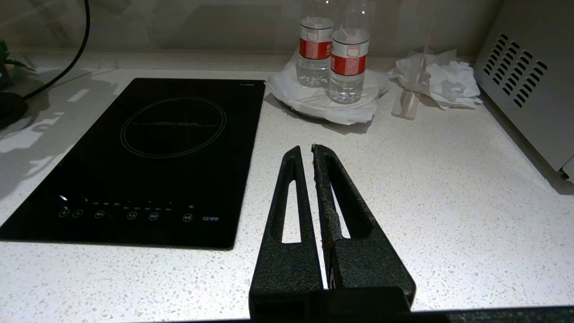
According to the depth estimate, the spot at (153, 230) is three hundred seventy-six millimetres from the camera.
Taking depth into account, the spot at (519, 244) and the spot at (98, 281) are five hundred seventeen millimetres apart.
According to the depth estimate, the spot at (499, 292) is three hundred twenty-three millimetres from the camera.
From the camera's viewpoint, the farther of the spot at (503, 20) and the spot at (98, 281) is the spot at (503, 20).
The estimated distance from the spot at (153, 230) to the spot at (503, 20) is seven hundred twelve millimetres.
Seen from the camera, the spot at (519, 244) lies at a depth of three hundred sixty-eight millimetres.
